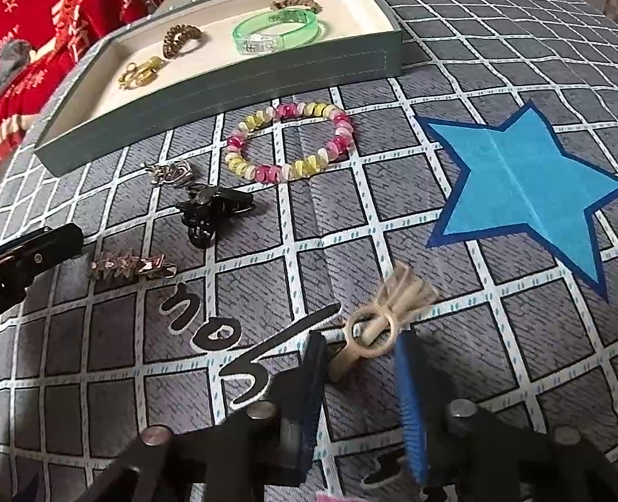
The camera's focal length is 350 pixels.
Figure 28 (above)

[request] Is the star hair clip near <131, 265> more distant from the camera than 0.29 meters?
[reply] No.
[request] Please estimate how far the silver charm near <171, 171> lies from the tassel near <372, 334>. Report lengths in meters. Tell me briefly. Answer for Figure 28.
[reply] roughly 0.149 meters
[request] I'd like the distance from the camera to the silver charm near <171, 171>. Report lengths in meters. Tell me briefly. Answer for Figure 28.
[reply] It's 0.196 meters away.
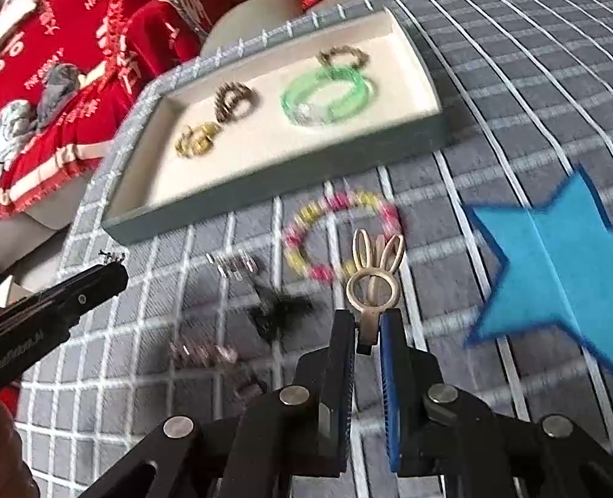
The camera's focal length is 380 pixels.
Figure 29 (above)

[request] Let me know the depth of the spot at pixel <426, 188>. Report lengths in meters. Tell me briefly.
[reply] 0.224 meters.
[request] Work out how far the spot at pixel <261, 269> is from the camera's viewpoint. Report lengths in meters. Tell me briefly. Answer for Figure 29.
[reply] I'd say 0.242 meters.
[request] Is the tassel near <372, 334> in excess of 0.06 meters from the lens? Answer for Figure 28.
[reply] Yes.
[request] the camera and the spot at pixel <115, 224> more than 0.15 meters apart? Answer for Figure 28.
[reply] Yes.
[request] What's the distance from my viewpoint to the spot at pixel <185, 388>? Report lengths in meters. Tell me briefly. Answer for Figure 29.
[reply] 0.215 meters from the camera.
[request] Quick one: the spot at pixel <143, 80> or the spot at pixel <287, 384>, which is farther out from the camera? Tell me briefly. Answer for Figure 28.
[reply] It would be the spot at pixel <143, 80>.
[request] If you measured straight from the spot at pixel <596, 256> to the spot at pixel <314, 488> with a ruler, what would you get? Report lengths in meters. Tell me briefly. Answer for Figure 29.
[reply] 0.186 meters or so.
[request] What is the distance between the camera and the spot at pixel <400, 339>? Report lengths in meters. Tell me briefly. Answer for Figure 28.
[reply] Close to 0.112 meters.
